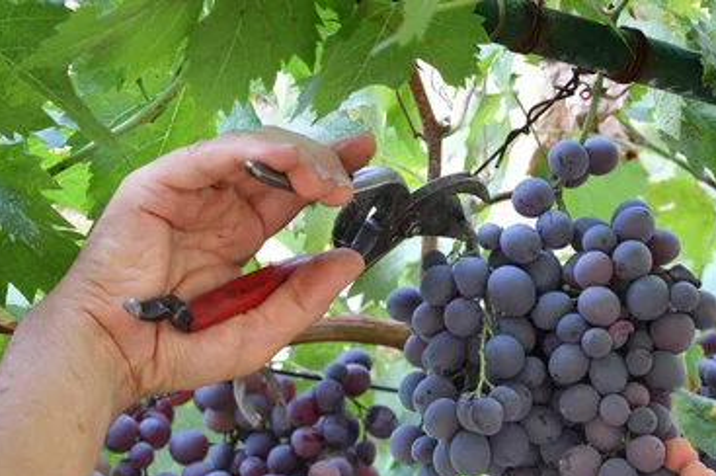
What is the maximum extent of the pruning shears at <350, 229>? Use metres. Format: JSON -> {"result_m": 0.192}
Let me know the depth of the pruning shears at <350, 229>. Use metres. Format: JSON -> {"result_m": 1.126}
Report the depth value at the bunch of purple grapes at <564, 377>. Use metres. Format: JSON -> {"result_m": 1.066}
